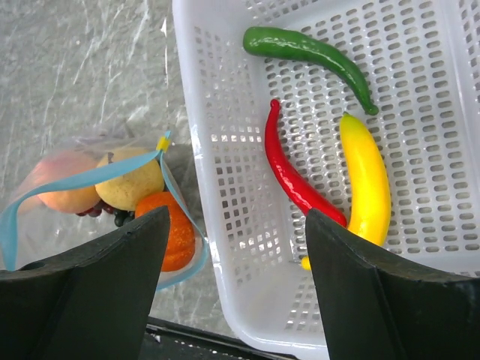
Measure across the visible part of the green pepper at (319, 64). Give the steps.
True size ≈ 14.1 cm
Opposite edges: (248, 28), (368, 89)
Size in pixels = √((368 - 248)² + (89 - 28)²) = 135 px
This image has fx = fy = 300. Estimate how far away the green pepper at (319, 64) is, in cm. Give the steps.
Distance = focal length · true size / size in pixels = 300 · 14.1 / 135 = 31.3 cm
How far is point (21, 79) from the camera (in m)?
0.544
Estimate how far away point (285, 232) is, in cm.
33.3
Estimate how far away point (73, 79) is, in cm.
48.6
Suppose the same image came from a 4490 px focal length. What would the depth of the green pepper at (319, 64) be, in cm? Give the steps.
Distance = focal length · true size / size in pixels = 4490 · 14.1 / 135 = 469.0 cm
